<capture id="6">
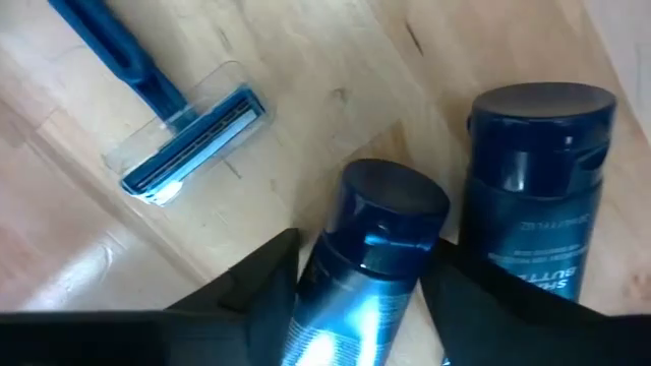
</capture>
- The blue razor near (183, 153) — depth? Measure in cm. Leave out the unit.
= 7.9
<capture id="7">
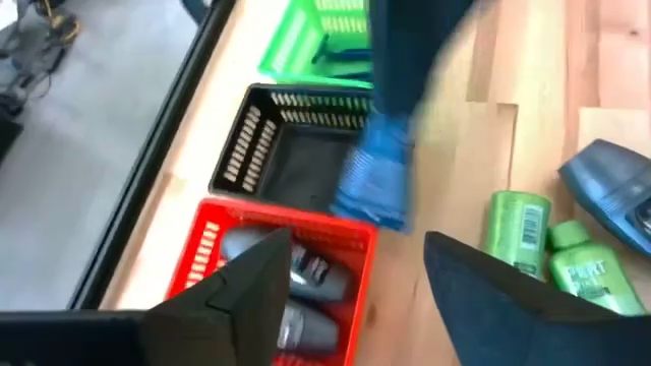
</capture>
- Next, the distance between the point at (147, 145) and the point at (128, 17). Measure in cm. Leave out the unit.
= 247.1
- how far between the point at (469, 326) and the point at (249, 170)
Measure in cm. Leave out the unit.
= 26.5
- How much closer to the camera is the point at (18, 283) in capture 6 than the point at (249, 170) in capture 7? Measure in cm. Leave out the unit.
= 20.0
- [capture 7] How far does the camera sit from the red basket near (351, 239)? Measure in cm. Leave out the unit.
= 24.8
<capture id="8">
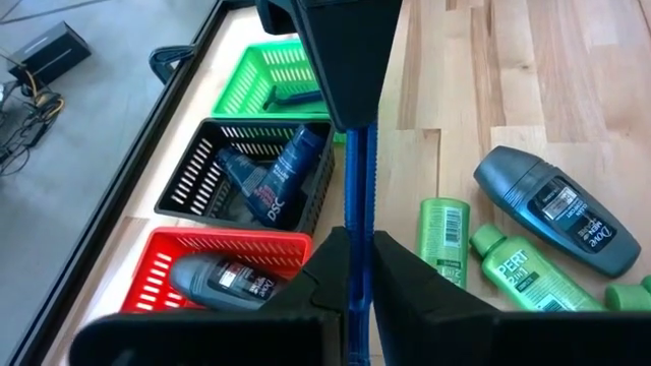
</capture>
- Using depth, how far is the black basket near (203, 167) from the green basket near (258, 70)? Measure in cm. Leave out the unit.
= 14.1
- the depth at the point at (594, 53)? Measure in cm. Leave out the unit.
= 31.2
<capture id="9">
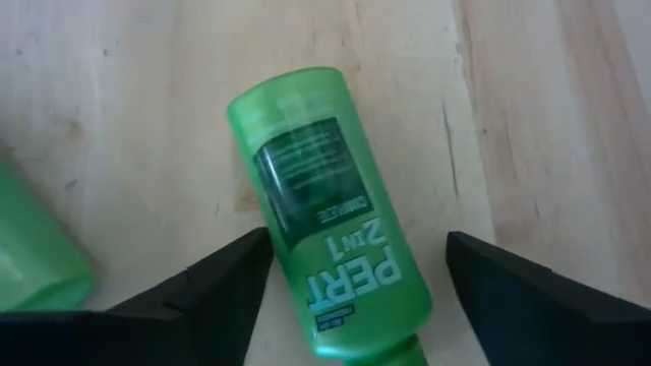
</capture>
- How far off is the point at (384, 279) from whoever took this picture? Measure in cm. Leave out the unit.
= 8.2
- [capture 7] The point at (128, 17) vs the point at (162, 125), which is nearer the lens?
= point at (162, 125)
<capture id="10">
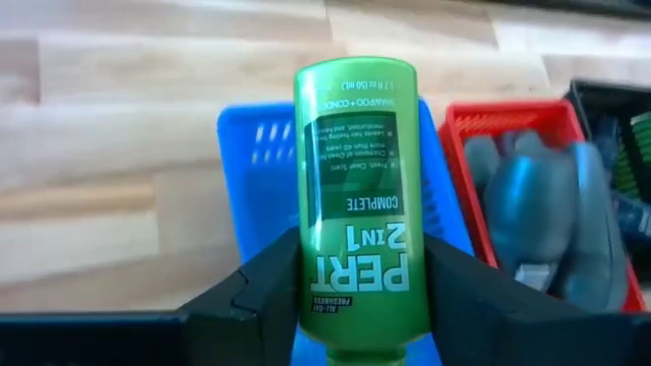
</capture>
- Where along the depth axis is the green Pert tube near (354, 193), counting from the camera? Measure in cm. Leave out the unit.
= 8.2
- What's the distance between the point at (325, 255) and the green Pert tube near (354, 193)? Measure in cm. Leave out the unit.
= 1.7
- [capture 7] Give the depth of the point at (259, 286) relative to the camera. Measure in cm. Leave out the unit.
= 7.2
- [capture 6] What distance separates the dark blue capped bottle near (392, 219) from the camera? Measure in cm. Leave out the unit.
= 7.3
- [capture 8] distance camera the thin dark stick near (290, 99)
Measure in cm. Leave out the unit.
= 39.3
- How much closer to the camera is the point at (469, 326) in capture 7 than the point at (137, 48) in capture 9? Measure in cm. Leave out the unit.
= 2.3
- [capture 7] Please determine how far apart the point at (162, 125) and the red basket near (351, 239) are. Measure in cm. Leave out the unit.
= 27.7
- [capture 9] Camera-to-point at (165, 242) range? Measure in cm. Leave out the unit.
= 9.5
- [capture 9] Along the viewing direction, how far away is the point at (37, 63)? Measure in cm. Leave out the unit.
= 9.9
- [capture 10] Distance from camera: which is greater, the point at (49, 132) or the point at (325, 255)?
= point at (49, 132)
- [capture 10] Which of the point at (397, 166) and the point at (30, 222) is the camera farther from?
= point at (30, 222)
